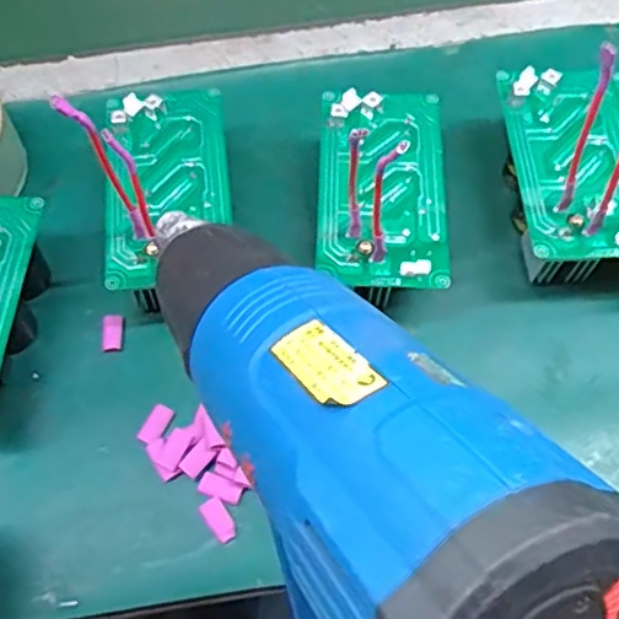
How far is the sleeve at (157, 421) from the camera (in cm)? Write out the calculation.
Edge pixels: (166, 406), (144, 443)
Real size ≈ 2.7 cm
Size in the image = √((166 − 144)² + (443 − 406)²) = 43 px
Focal length ≈ 710 px
Distance = focal length × real size ÷ size in the image = 710 × 2.7 ÷ 43 = 44.6 cm
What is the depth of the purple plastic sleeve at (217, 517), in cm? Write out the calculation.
Edge pixels: (206, 500), (230, 540)
Real size ≈ 2.7 cm
Size in the image = √((230 − 206)² + (540 − 500)²) = 47 px
Distance = focal length × real size ÷ size in the image = 710 × 2.7 ÷ 47 = 40.8 cm
